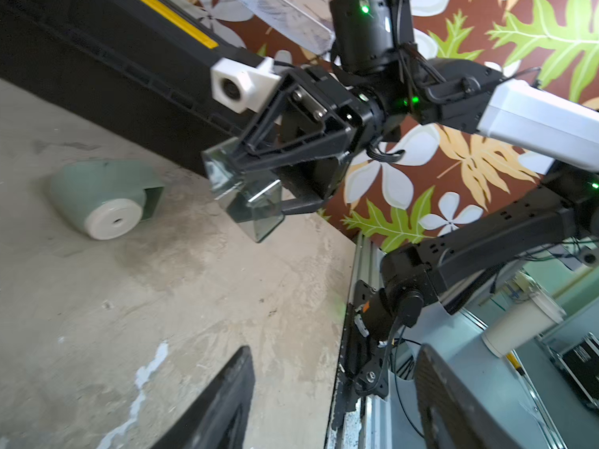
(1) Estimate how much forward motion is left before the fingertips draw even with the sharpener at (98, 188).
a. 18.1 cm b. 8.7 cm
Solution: a
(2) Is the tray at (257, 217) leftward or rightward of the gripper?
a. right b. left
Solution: b
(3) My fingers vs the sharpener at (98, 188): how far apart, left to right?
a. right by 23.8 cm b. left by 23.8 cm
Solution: b
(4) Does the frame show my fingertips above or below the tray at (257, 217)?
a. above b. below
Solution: b
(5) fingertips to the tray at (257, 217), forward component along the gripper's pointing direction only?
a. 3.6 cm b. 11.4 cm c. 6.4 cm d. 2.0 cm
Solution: b
